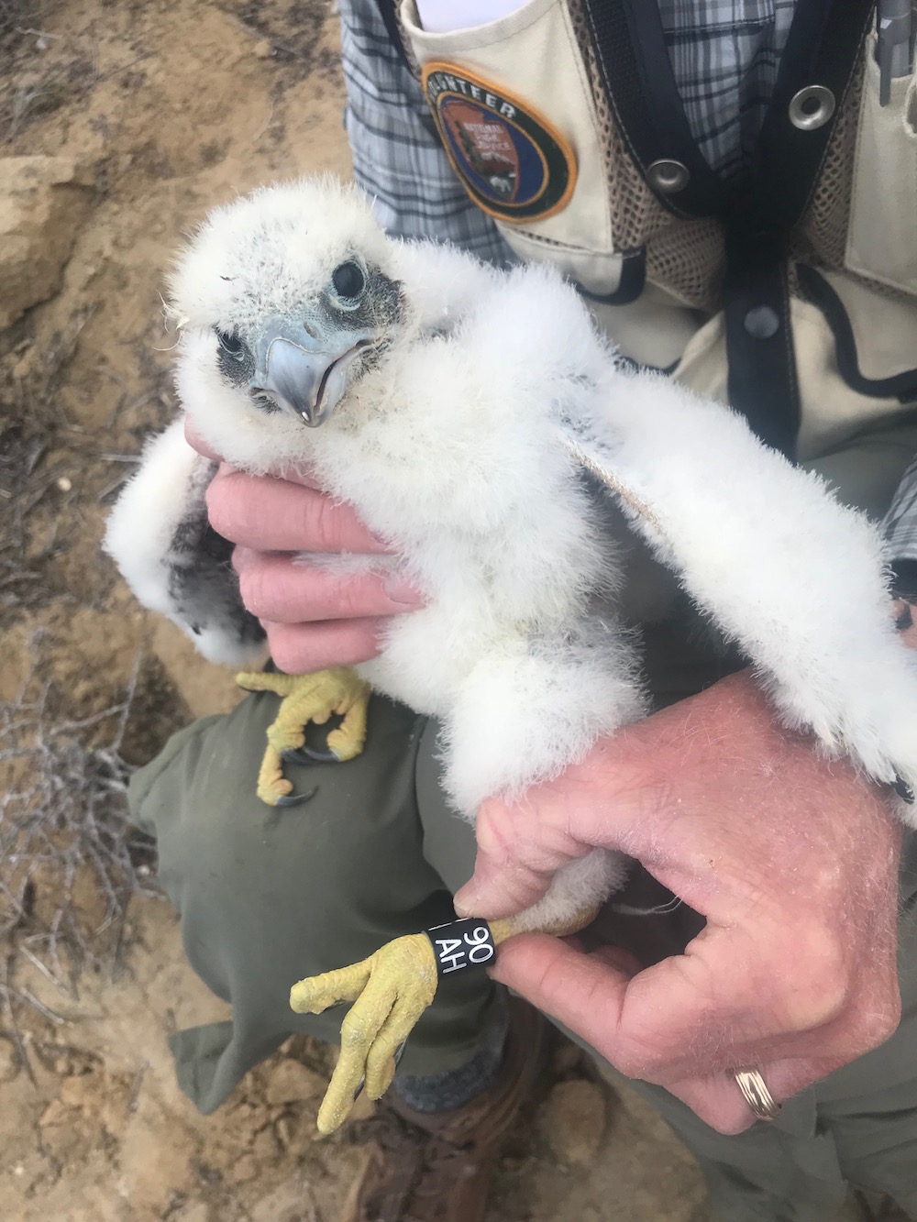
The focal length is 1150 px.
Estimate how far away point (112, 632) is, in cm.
54.2
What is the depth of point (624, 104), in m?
0.28
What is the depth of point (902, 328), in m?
0.30
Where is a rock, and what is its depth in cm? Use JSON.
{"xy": [574, 1121], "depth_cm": 45.4}
